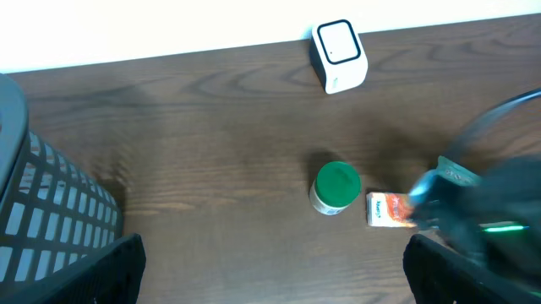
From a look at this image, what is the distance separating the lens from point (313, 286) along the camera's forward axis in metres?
0.426

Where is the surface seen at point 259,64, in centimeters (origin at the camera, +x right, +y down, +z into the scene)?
(-2.8, -19.3, 60.2)

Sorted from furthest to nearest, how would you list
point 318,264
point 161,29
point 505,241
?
point 161,29, point 318,264, point 505,241

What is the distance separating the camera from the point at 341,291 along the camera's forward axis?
0.423 metres

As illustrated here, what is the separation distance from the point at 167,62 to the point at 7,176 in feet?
1.482

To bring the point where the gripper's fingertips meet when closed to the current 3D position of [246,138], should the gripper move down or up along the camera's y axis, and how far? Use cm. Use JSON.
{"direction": "up", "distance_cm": 6.1}

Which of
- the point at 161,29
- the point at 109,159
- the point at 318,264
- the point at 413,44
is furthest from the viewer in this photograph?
the point at 413,44

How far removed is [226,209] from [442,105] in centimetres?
48.0

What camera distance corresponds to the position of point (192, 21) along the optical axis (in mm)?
551

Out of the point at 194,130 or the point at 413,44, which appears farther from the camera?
the point at 413,44

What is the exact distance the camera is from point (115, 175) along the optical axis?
498mm

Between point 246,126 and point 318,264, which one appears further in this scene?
point 246,126

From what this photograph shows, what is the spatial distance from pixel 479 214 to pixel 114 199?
514 mm

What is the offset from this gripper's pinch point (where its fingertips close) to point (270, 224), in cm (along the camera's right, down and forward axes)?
(-0.2, 8.8, 36.9)

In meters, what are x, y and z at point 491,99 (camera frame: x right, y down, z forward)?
(0.459, -0.112, 0.569)

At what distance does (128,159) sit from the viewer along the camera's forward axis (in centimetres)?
51.1

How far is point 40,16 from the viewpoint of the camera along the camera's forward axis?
495mm

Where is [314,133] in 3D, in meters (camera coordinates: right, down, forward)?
(0.080, -0.036, 0.534)

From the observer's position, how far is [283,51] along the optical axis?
618 mm

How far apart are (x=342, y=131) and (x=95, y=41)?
1.751 ft

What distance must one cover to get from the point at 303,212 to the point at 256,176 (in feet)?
0.347

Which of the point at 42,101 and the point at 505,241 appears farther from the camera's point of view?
the point at 42,101

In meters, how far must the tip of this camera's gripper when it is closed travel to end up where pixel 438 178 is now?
0.254

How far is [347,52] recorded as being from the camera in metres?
0.528

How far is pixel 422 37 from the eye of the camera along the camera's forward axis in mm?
639

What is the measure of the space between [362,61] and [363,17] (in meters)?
0.148

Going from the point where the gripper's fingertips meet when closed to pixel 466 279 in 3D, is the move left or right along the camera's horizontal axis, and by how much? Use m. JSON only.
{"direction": "right", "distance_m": 0.050}
